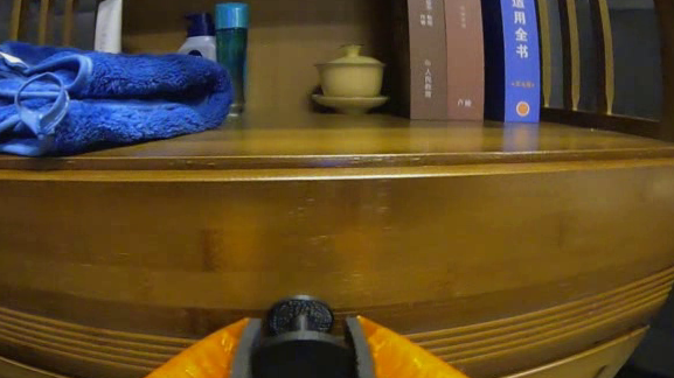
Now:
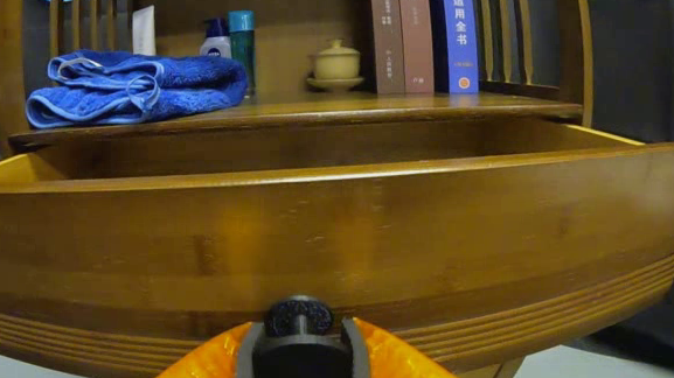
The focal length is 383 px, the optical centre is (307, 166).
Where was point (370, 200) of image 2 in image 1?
moved
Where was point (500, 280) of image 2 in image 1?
moved
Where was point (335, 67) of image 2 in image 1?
[351, 80]
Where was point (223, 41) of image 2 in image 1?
[208, 41]
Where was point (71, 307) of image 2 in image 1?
moved
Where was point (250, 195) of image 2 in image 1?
moved
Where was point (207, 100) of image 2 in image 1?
[163, 121]
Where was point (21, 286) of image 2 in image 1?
moved
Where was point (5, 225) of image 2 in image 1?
moved
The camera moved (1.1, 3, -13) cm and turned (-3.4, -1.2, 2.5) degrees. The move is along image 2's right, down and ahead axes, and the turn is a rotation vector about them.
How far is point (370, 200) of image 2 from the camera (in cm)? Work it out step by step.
In image 1: it moved, so can't triangulate
Depth ≈ 13.7 cm
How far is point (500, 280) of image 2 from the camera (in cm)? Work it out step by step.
In image 1: it moved, so can't triangulate
Depth ≈ 14.7 cm
